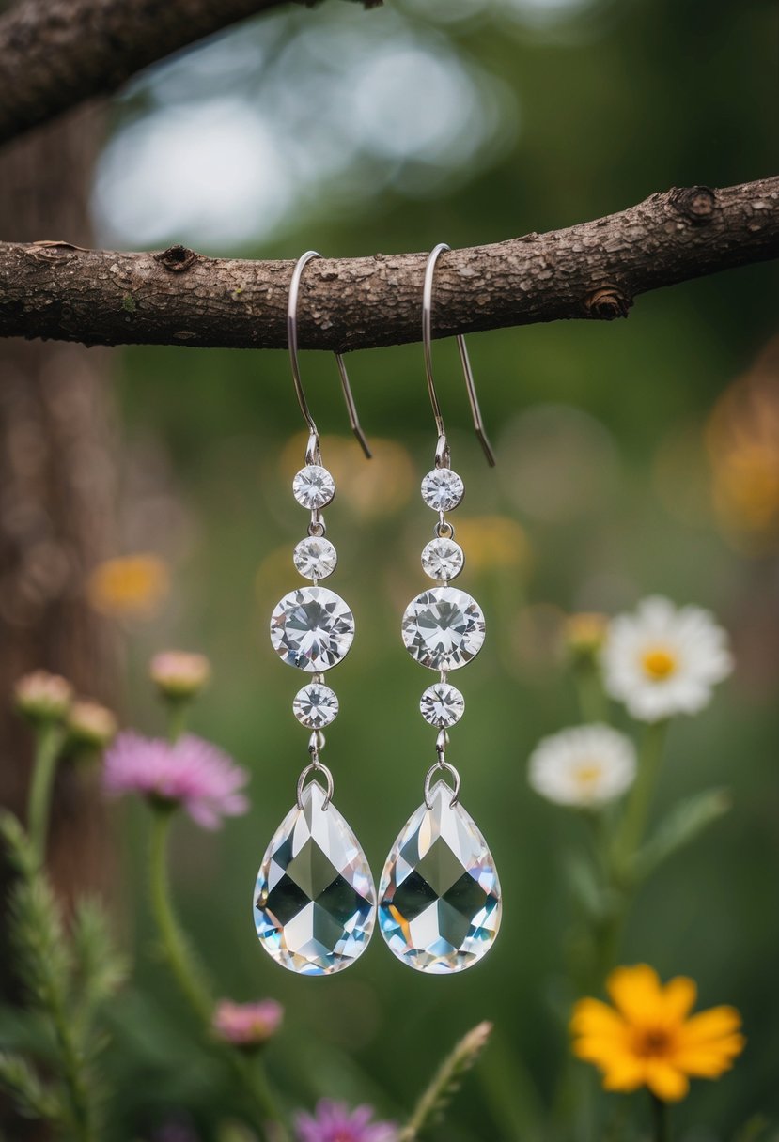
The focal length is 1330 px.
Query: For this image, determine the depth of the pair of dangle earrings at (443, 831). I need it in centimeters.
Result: 12.8 centimeters.
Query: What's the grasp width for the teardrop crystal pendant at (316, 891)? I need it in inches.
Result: 0.4 inches.
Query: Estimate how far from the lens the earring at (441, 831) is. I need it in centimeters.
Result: 12.8 centimeters.
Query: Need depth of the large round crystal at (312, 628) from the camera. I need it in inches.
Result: 5.0 inches.
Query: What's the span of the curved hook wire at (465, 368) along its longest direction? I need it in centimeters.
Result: 2.1 centimeters.
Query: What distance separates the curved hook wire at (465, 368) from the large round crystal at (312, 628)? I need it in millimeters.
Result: 29 millimeters.
